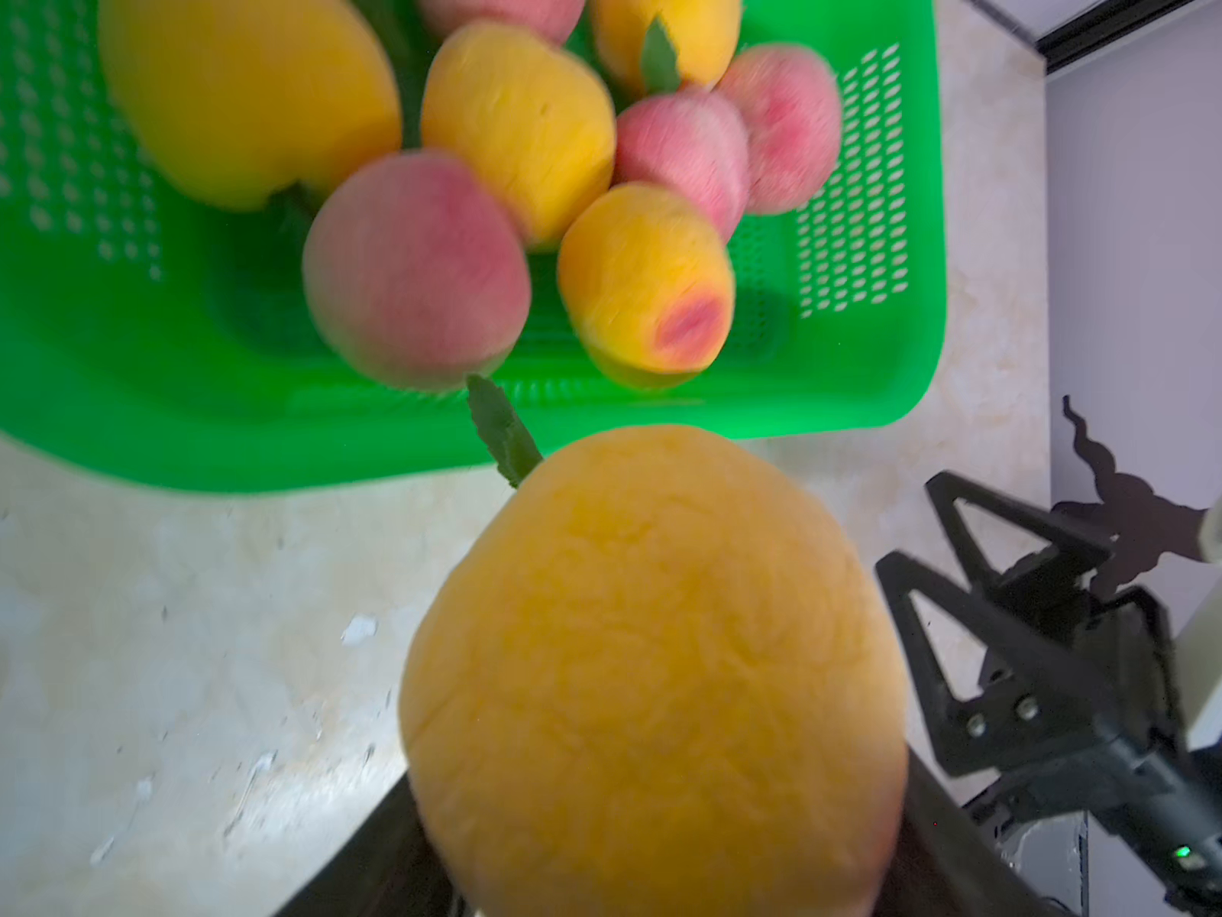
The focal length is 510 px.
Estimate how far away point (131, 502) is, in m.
0.185
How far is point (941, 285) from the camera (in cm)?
28.4
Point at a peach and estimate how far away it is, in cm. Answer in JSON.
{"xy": [415, 265], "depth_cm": 15.0}
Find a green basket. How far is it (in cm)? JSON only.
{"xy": [94, 345], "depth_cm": 12.2}
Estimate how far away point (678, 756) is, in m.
0.057
